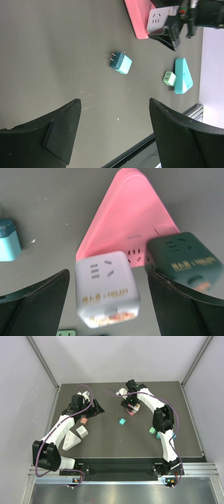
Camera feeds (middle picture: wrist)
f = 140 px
Question: how far forward along the tool axis is the pink triangular power strip located at (129, 220) relative to the finger tips
Answer: around 0.034 m

Question: side-to-side offset of the pink triangular power strip located at (129, 220) from fingertips
Answer: 0.022 m right

Question: Estimate how far from the lens the white cube plug located at (106, 288) is.
Answer: around 0.120 m

Question: How far does the dark green cube plug located at (185, 259) sit from the gripper fingertips?
Answer: around 0.078 m

